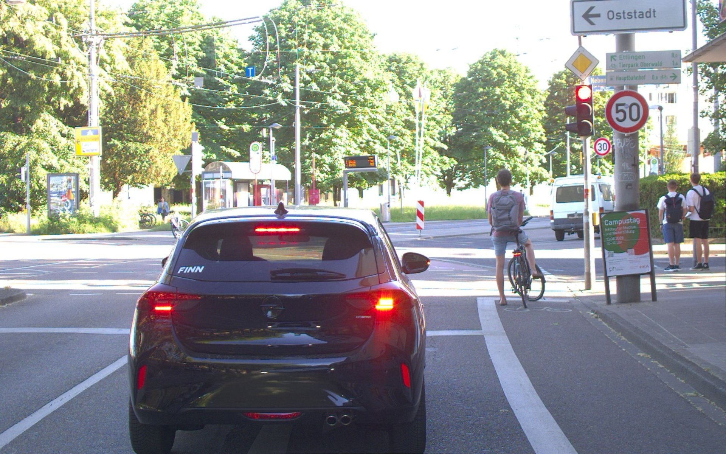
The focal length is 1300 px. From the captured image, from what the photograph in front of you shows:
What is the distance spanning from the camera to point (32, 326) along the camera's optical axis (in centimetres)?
1496

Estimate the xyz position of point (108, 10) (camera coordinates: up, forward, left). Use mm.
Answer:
(10002, 61504, 11966)

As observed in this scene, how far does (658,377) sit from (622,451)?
3.11 meters

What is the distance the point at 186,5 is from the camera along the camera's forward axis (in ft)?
249

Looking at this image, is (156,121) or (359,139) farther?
(359,139)

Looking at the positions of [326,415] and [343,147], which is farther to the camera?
[343,147]

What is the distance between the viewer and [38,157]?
59.7 meters

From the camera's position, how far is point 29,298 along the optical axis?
18297mm

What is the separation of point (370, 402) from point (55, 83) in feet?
176

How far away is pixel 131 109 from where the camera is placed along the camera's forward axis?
64.0m

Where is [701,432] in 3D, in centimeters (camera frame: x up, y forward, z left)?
(-135, 839, -221)

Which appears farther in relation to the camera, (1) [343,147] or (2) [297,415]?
(1) [343,147]

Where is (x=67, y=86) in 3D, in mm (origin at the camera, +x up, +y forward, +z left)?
(6103, 58716, 13306)

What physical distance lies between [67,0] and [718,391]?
179 feet

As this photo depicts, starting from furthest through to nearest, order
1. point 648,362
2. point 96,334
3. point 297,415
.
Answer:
point 96,334
point 648,362
point 297,415

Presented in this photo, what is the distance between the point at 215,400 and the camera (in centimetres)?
697

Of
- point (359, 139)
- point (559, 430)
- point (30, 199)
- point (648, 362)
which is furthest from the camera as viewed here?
point (359, 139)

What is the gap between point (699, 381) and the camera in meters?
10.4

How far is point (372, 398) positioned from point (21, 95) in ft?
180

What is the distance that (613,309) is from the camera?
674 inches

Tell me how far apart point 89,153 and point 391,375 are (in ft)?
165

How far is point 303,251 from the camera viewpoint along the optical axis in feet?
23.8

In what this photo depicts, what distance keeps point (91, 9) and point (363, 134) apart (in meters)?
24.0
